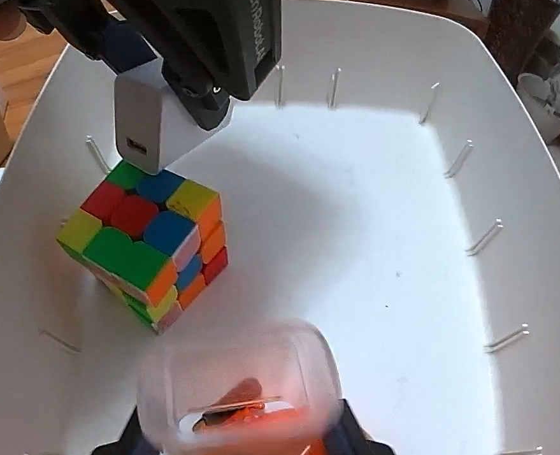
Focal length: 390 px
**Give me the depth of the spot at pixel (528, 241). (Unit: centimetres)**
Roughly 16.5 centimetres.

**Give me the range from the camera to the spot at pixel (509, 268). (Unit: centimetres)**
17.9 centimetres or so.

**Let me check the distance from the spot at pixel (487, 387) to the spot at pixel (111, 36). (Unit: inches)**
approx 9.3 inches

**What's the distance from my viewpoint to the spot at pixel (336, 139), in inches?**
Its depth is about 10.2 inches.

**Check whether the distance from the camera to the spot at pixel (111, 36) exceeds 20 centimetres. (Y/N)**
N

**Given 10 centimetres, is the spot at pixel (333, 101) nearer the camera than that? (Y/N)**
N

